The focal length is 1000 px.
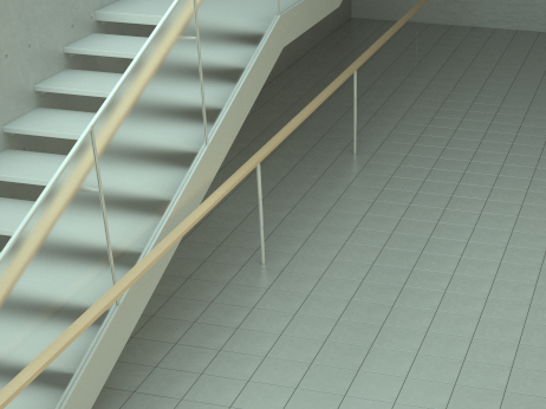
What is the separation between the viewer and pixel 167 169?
659cm

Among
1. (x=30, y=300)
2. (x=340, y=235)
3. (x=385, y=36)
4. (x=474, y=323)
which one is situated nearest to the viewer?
(x=30, y=300)

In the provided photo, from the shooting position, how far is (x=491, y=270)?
7.86 m

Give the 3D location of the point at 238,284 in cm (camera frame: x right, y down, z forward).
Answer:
(-26, 61, 776)

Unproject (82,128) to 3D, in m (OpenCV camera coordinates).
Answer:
(-1.33, -0.49, 7.60)

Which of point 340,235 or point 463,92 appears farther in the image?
point 463,92

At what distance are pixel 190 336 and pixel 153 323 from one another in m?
0.34

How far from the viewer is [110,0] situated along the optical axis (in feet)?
29.7

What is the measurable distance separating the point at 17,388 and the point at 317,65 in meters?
9.28

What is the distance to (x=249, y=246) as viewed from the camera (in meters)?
8.40

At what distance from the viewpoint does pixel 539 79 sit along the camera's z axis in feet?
42.1

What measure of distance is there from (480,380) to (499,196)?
325 centimetres

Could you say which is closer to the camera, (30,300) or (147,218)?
(30,300)

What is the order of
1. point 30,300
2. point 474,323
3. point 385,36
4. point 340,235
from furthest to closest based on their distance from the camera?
point 385,36 → point 340,235 → point 474,323 → point 30,300

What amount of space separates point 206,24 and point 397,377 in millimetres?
2588

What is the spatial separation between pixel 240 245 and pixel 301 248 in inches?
19.9

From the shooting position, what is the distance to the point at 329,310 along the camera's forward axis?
7.31 m

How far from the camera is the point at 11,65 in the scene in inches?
305

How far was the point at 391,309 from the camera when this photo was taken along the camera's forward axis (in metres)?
7.30

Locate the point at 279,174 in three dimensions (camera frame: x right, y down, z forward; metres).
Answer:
(0.07, -0.26, 9.94)

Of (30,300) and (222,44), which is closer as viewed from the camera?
(30,300)

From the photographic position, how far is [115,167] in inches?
234

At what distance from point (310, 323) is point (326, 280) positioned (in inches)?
27.4
